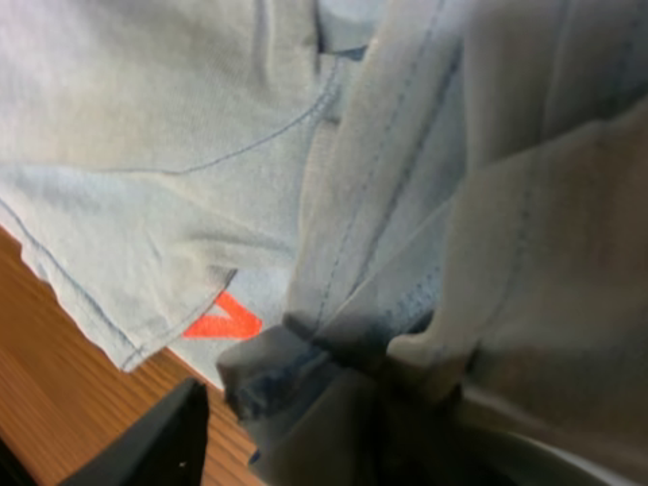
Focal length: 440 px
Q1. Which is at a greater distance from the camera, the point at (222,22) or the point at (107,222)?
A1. The point at (107,222).

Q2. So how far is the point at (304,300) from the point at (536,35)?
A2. About 6.5cm.

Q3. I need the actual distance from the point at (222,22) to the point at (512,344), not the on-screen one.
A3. About 9.7cm.

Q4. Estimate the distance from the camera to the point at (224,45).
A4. About 10.4cm.

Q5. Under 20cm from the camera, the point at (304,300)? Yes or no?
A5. Yes.

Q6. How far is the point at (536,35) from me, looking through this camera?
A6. About 6.9cm.

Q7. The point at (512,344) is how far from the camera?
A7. About 7.7cm.

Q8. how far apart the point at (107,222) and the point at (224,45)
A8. About 7.9cm.

